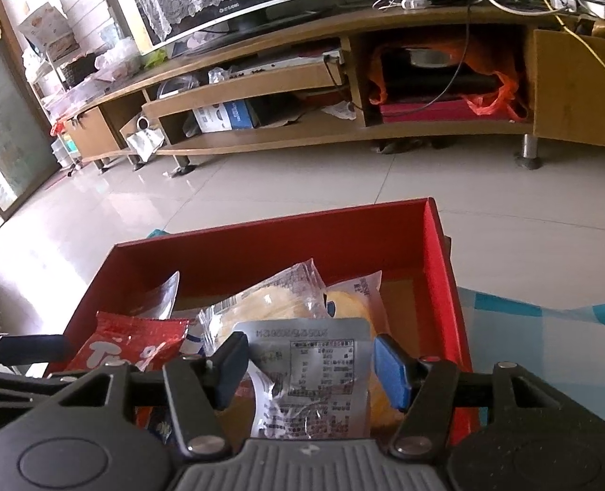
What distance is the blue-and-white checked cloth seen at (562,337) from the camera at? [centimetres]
About 19 centimetres

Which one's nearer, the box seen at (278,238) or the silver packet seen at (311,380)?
The silver packet

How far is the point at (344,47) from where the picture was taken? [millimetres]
About 682 millimetres

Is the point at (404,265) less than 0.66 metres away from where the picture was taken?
Yep

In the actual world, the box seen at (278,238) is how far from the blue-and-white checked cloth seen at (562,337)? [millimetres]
About 225 millimetres

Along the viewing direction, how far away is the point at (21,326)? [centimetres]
About 92 centimetres

